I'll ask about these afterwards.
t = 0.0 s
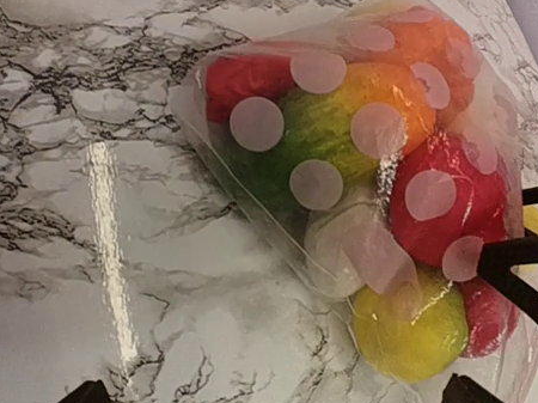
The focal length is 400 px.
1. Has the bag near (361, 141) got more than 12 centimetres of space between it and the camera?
yes
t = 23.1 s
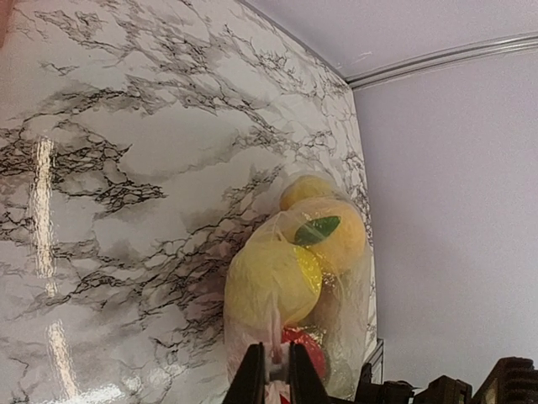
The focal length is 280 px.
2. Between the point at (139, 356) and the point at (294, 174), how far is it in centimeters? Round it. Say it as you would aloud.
thirty-three centimetres
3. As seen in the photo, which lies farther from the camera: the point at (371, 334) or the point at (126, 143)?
the point at (371, 334)
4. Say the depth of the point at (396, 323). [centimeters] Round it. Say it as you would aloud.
sixty-seven centimetres
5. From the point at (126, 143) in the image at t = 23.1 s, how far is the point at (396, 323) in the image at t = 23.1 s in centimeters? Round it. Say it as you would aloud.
seventy-four centimetres
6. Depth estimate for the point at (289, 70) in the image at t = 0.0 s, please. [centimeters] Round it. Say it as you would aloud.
nineteen centimetres
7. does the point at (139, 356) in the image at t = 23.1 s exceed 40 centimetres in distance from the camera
no
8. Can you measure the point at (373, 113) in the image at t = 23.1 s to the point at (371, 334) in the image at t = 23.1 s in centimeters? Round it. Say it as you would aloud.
fifty-nine centimetres
